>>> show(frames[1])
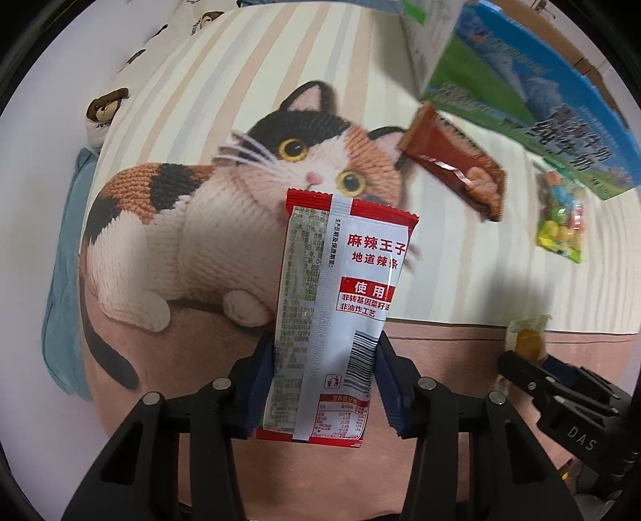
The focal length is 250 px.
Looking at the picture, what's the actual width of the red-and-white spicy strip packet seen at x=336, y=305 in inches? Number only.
1.8
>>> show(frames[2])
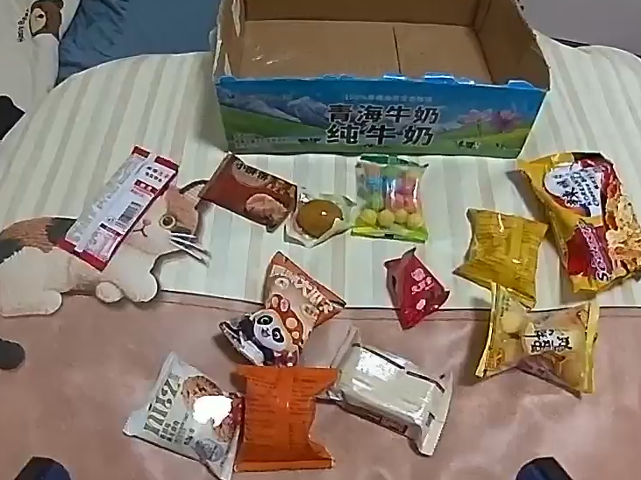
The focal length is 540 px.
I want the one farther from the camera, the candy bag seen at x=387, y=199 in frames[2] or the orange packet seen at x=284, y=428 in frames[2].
candy bag
